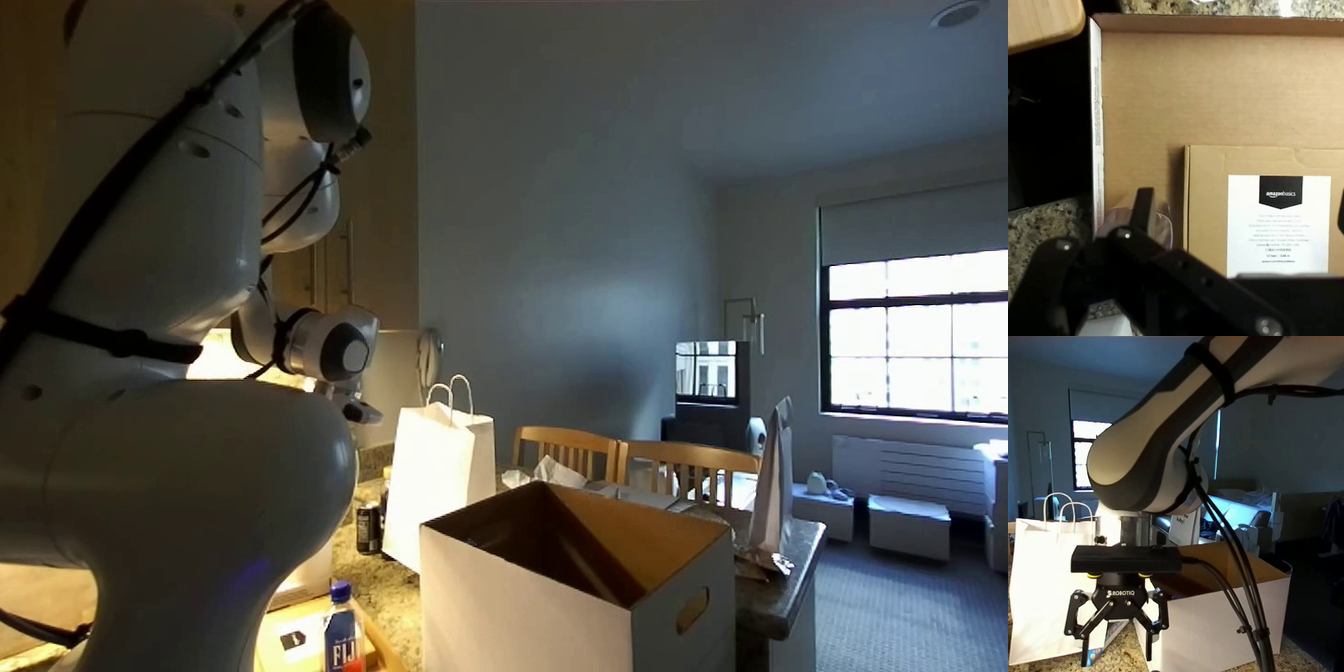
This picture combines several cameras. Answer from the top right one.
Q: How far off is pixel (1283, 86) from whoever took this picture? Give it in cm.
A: Approx. 43.5 cm
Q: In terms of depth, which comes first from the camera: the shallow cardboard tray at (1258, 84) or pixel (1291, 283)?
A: Pixel (1291, 283)
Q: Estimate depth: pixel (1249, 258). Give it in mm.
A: Approx. 416 mm
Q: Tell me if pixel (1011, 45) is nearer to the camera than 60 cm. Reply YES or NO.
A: YES
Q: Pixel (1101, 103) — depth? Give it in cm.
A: Approx. 42.6 cm
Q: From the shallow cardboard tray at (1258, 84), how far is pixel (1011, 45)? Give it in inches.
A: Approx. 11.1 in
